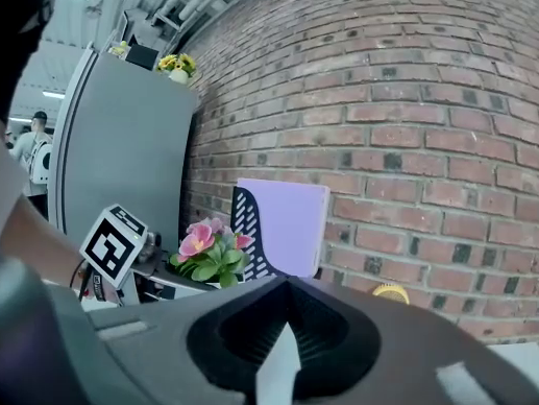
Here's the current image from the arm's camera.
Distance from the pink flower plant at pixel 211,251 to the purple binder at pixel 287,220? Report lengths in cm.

18.6 cm

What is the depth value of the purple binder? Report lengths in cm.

34.2 cm

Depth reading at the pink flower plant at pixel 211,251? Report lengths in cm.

18.5 cm

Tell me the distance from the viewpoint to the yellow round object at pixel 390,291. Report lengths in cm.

25.3 cm

